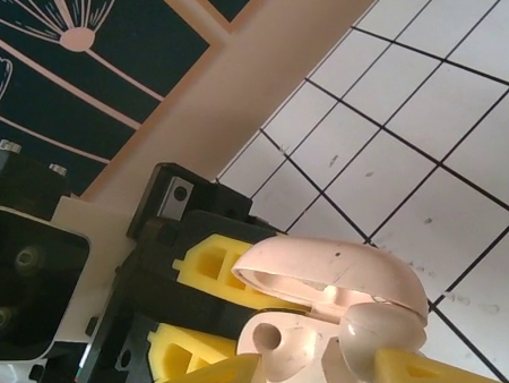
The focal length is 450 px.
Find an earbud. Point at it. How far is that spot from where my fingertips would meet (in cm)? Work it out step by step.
Where the fingertips would meet: pixel (318, 373), depth ≈ 9.3 cm
Earbud: pixel (370, 325), depth ≈ 9.4 cm
Ahead = object depth - fingertip depth = 9.4 - 9.3 = 0.1 cm
Right of the fingertips ≈ 1.1 cm
Down from the fingertips ≈ -1.0 cm
Straight-line distance = √(ahead² + right² + down²) = √(0.1² + 1.1² + (-1.0)²) = 1.5 cm
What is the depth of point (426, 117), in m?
0.469
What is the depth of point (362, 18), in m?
0.646
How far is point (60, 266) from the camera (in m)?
0.136
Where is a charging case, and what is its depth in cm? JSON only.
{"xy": [327, 277], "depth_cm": 10.4}
